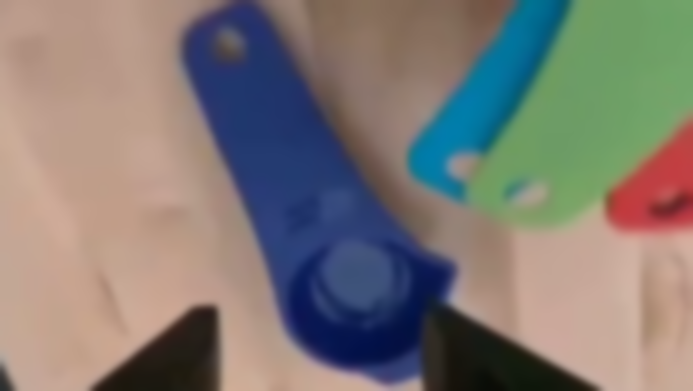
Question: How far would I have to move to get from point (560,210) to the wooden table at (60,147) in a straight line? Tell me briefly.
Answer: roughly 15.1cm

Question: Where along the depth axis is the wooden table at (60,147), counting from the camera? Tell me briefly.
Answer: Its depth is about 21.4cm.

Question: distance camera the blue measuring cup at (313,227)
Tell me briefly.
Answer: About 21.0cm from the camera.

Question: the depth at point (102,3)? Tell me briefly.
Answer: Roughly 19.5cm from the viewpoint.

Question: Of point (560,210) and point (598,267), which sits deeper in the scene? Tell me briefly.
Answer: Point (598,267).

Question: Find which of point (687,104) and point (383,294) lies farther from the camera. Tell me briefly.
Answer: It would be point (383,294).

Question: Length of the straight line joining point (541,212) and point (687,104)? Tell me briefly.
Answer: Roughly 4.0cm.

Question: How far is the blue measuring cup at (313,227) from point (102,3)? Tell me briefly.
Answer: That's roughly 9.1cm.

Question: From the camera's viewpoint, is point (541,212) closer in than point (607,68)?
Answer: Nope.

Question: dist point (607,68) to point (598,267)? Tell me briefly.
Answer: Just about 11.3cm.

